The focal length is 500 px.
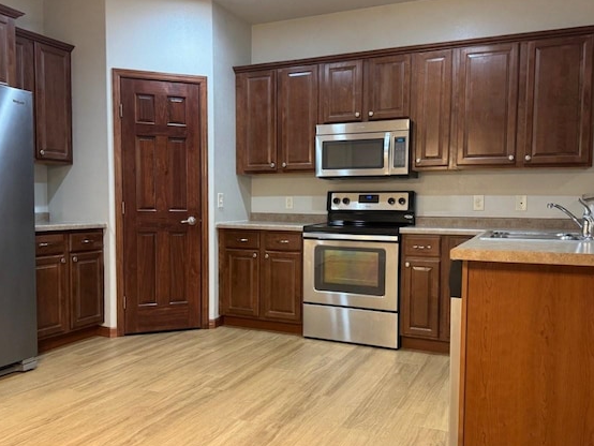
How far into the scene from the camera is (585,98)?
11.1ft

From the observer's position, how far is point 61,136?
388cm

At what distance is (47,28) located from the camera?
4.09 metres

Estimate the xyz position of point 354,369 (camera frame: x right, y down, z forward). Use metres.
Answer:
(0.37, 0.96, 3.22)

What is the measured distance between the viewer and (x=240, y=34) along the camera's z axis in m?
4.57

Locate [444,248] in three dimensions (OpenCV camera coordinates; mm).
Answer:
(1043, 179, 3522)

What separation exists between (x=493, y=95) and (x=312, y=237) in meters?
1.68

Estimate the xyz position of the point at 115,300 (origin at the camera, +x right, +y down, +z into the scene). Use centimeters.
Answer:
(-145, 62, 390)

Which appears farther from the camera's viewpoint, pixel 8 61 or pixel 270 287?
pixel 270 287

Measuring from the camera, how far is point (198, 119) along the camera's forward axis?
411cm

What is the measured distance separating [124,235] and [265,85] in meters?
1.76

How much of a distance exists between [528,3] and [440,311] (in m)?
2.39

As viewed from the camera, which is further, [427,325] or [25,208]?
[427,325]

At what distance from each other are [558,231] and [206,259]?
2.71 m

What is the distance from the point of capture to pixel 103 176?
12.7 ft

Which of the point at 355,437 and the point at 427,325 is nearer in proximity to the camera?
the point at 355,437

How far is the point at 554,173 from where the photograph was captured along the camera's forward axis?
3.70m

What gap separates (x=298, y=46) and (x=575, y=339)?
359 cm

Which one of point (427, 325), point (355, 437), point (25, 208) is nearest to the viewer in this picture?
point (355, 437)

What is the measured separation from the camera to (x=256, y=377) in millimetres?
3032

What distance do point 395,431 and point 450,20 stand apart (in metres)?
3.18

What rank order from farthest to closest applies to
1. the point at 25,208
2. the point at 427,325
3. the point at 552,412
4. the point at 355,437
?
the point at 427,325
the point at 25,208
the point at 355,437
the point at 552,412

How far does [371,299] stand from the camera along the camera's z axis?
372 centimetres
